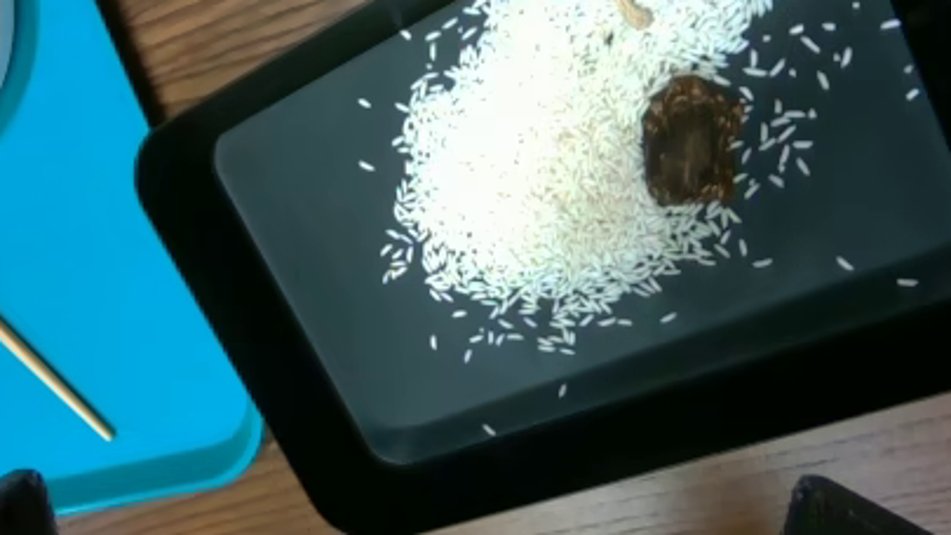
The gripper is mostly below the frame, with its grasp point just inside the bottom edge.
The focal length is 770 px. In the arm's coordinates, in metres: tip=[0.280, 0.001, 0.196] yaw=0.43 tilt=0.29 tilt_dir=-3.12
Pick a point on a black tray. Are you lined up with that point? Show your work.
Black tray: pixel (799, 346)
Going straight down, the gripper lands at: (561, 167)
Error right in the picture ~ 0.088 m
Error up in the picture ~ -0.059 m
Picture right, in the arm's axes = (cos(yaw), sin(yaw)) = (cos(0.43), sin(0.43)) = (0.909, 0.417)
Picture up, in the arm's axes = (-sin(yaw), cos(yaw)) = (-0.417, 0.909)
Move = error right * picture right + error up * picture up = 0.088 * (0.909, 0.417) + (-0.059) * (-0.417, 0.909) = (0.105, -0.017) m
New position = tip + move = (0.280, 0.001) + (0.105, -0.017) = (0.385, -0.016) m
Distance to move = sqrt(0.105**2 + (-0.017)**2) = 0.106 m
Lined up (within 0.02 m)? 0.106 >= 0.02, so no
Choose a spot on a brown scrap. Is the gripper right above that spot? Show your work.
Brown scrap: pixel (693, 118)
Going straight down, the gripper lands at: (561, 167)
Error right in the picture ~ 0.043 m
Error up in the picture ~ 0.021 m
Picture right, in the arm's axes = (cos(yaw), sin(yaw)) = (cos(0.43), sin(0.43)) = (0.909, 0.417)
Picture up, in the arm's axes = (-sin(yaw), cos(yaw)) = (-0.417, 0.909)
Move = error right * picture right + error up * picture up = 0.043 * (0.909, 0.417) + 0.021 * (-0.417, 0.909) = (0.030, 0.037) m
New position = tip + move = (0.280, 0.001) + (0.030, 0.037) = (0.310, 0.038) m
Distance to move = sqrt(0.030**2 + 0.037**2) = 0.048 m
Lined up (within 0.02 m)? 0.048 >= 0.02, so no
